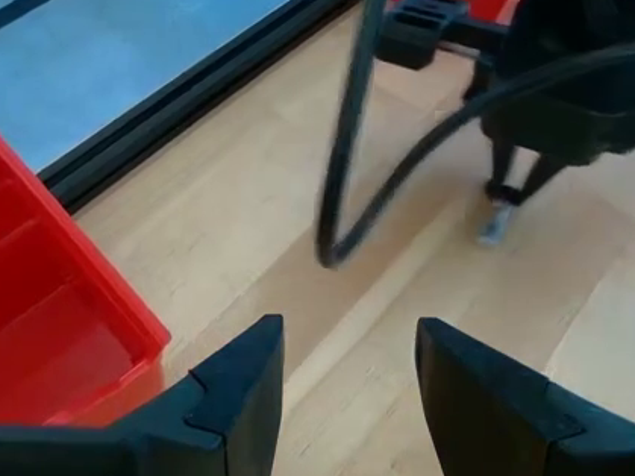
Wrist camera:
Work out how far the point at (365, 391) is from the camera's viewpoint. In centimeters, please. 23.8
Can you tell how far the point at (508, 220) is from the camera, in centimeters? 29.6
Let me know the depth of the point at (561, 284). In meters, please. 0.281
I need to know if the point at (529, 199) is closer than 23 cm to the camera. nope
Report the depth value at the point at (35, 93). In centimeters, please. 132.9
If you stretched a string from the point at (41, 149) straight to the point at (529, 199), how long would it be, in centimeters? 128.2
